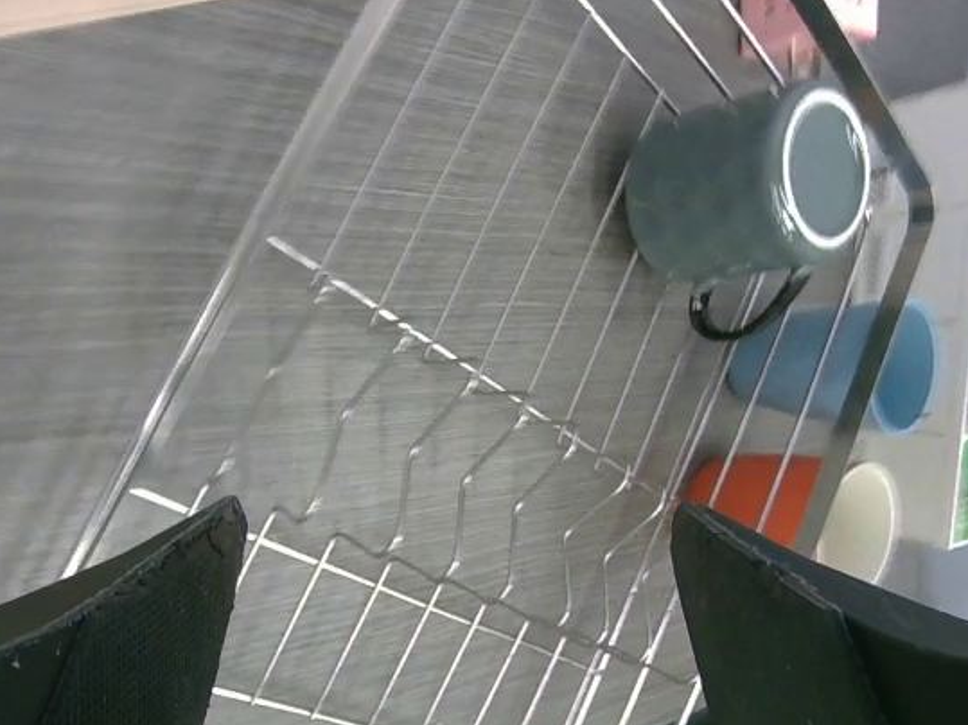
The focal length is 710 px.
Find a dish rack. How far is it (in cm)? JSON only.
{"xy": [449, 393], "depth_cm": 35.7}
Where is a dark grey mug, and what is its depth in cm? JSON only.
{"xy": [753, 183], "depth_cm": 30.7}
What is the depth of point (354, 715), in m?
0.345
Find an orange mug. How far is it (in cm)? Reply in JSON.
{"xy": [753, 471], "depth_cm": 43.7}
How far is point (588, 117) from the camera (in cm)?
38.6
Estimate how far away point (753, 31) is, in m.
0.436
